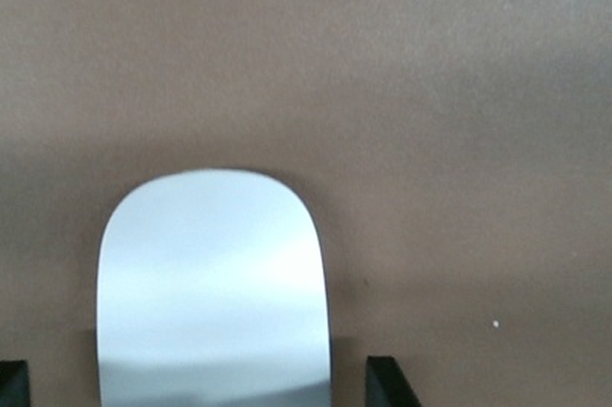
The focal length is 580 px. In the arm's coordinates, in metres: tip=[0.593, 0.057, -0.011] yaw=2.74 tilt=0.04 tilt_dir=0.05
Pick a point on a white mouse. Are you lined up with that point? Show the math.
White mouse: pixel (214, 341)
Spot straight below the gripper: (200, 370)
Error right in the picture ≈ 0.006 m
Error up in the picture ≈ 0.014 m
Picture right, in the arm's axes = (cos(yaw), sin(yaw)) = (cos(2.74), sin(2.74)) = (-0.920, 0.391)
Picture up, in the arm's axes = (-sin(yaw), cos(yaw)) = (-0.391, -0.920)
Move = error right * picture right + error up * picture up = 0.006 * (-0.920, 0.391) + 0.014 * (-0.391, -0.920) = (-0.011, -0.011) m
New position = tip + move = (0.593, 0.057) + (-0.011, -0.011) = (0.582, 0.046) m
Length of the move = sqrt((-0.011)^2 + (-0.011)^2) = 0.016 m
Lined up (within 0.02 m)? 0.016 < 0.02, so yes
